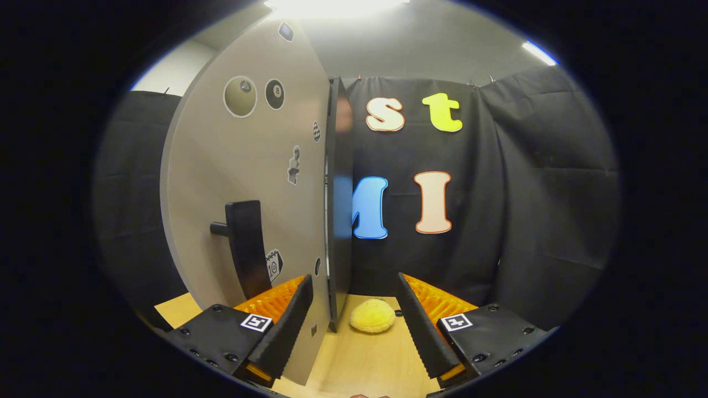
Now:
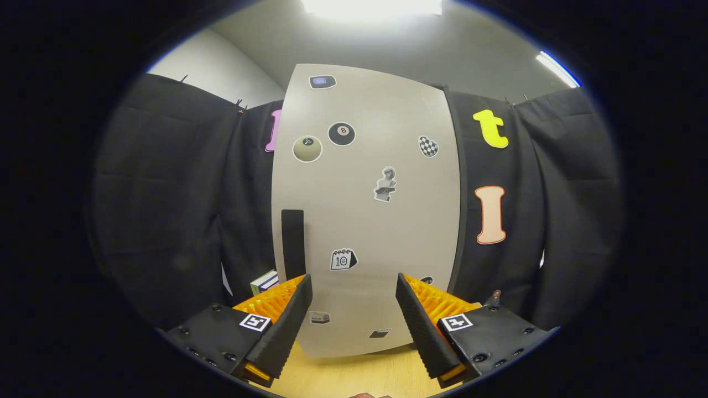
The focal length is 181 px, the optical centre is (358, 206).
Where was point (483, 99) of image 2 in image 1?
[438, 83]
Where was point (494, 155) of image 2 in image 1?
[443, 139]
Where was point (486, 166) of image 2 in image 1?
[432, 151]
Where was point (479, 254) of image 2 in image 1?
[418, 244]
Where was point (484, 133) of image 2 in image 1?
[433, 117]
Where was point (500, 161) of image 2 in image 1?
[451, 146]
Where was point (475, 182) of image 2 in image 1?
[416, 168]
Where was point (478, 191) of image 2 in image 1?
[417, 177]
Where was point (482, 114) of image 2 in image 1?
[434, 97]
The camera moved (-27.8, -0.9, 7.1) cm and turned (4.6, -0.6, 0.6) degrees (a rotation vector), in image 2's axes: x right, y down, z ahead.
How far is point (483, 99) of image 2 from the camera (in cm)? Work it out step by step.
Same point in image 1: (438, 83)
Lens distortion: too large to triangulate
Estimated depth ≈ 67.3 cm
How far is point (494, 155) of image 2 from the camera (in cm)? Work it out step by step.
Same point in image 1: (443, 139)
Lens distortion: too large to triangulate
Estimated depth ≈ 67.6 cm
